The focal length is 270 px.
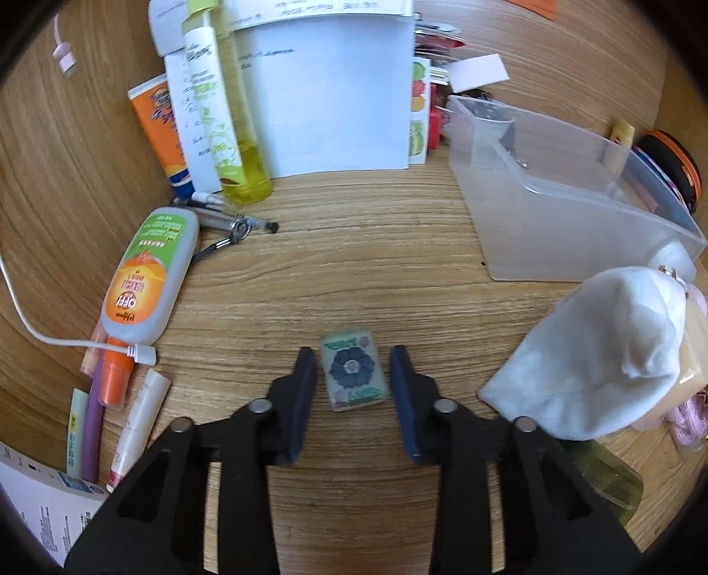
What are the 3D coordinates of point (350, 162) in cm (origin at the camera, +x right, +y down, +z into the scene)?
(-0.3, -11.5, 23.4)

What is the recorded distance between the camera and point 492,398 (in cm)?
10.8

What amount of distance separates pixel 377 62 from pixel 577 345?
226 millimetres

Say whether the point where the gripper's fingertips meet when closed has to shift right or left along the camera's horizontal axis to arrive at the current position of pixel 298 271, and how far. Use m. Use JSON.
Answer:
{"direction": "left", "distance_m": 0.034}

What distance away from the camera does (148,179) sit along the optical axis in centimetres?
18.1

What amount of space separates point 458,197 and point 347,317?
0.145 m

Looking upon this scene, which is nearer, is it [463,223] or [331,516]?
[331,516]

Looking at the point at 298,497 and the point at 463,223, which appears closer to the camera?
the point at 298,497

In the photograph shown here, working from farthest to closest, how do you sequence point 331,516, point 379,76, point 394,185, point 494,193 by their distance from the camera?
point 394,185
point 379,76
point 494,193
point 331,516

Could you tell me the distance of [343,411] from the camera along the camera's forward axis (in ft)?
0.377

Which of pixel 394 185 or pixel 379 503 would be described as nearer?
pixel 379 503

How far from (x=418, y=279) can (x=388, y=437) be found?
0.091 metres

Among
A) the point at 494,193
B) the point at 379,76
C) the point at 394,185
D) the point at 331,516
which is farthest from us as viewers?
the point at 394,185

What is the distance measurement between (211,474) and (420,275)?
15.9 centimetres

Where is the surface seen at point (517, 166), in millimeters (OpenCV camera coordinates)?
(79, -58, 105)

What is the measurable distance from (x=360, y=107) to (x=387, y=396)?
0.213m

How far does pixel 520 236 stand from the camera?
12.3 centimetres

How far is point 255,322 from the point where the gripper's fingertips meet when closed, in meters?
0.059

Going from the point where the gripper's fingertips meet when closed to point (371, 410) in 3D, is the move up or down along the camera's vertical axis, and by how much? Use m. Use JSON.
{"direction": "down", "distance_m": 0.022}

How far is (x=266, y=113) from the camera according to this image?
191 mm

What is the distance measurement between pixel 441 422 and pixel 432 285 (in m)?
0.096

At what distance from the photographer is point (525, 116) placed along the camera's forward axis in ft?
0.613

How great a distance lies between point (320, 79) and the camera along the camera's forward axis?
0.171 m

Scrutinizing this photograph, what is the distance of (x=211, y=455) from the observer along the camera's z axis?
2.50 inches

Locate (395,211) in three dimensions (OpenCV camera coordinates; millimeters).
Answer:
(31, -56, 199)

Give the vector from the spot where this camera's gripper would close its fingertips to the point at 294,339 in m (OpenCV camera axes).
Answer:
(-0.031, -0.007, 0.009)

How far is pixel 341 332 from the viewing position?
12.9 cm
